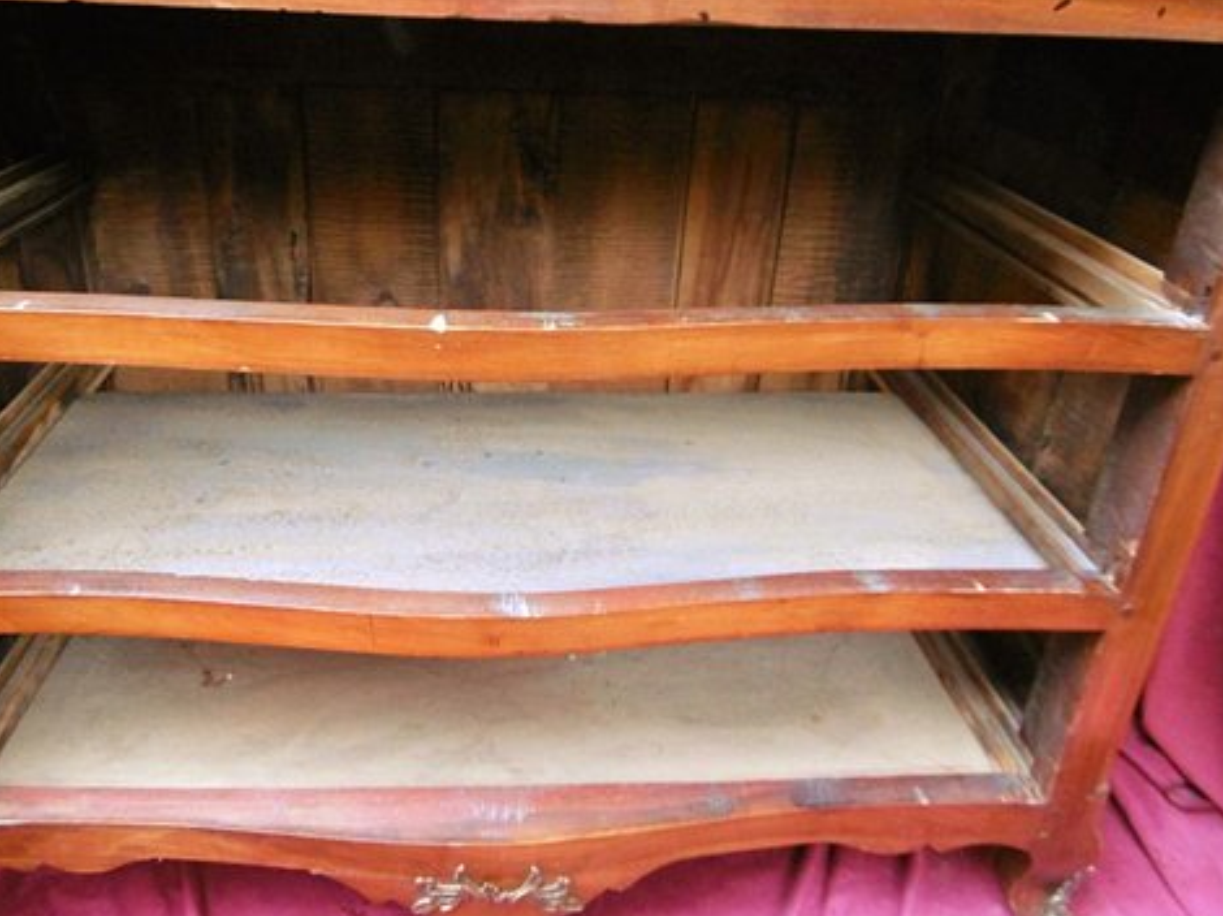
> How far off is the curved cabriole leg at pixel (1042, 891) from the cabinet back panel at pixel (487, 167) in centimetres? Answer in JSON.
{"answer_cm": 97}
> Along whichever side is longest, how long is the cabinet back panel in centimetres? Answer in JSON.
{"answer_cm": 93}
> What's the range from the camera to the cabinet back panel in centimetres? Answer in JSON.
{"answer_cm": 141}
